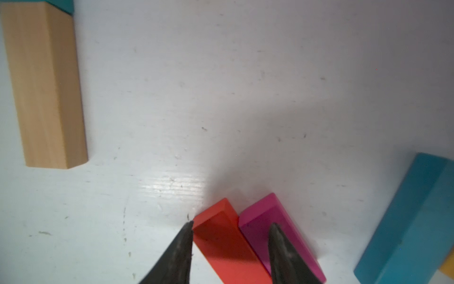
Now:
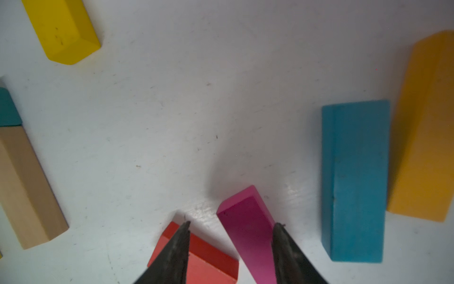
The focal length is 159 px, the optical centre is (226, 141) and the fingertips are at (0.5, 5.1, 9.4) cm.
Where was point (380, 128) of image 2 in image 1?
out of view
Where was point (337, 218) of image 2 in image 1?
[392, 262]
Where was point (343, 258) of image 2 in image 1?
out of view
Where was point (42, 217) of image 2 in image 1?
[67, 139]
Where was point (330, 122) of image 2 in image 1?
[426, 171]
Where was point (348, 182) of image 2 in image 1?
[422, 233]
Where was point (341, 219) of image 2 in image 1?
[395, 263]
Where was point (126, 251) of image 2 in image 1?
[148, 211]
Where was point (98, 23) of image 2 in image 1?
out of view
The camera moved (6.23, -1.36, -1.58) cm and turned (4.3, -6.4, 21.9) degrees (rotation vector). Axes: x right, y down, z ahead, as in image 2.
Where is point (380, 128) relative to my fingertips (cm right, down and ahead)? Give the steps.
Same point in image 1: out of view, so can't triangulate
Estimated depth ≈ 8.4 cm
Right of the camera = (x - centre x) × depth / focal length = (380 - 226) × 8.4 / 159 = 8.1 cm
Down from the camera = (y - centre y) × depth / focal length = (128 - 141) × 8.4 / 159 = -0.7 cm
From the fingertips = (right, down, depth) - fingertips = (8.1, -0.7, 8.4) - (0.5, 5.1, 9.4) = (7.6, -5.8, -1.0) cm
If I closed now, would that point be between the fingertips? no
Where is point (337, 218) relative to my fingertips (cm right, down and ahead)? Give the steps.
Same point in image 1: (392, 262)
Lens distortion: small
Corrected for the turn = (392, 262) rotated by (-4.3, 6.4, -21.9) degrees = (490, 211)
Shift in x = 490 - 337 = 153 px
Pixels from centre = 490 - 226 = 264 px
Depth = (focal length × move right - pixels from centre × move ahead) / shift = (159 × 6.23 - 264 × (-1.58)) / 153 = (990.57 - (-417.12)) / 153 = 1407.69 / 153 = 9.2 cm
Right of the camera ≈ 6.4 cm
Down from the camera ≈ 4.2 cm
From the fingertips = (right, down, depth) - fingertips = (6.4, 4.2, 9.2) - (0.5, 5.1, 9.4) = (5.9, -0.9, -0.2) cm
If I closed now, would that point be between the fingertips? no
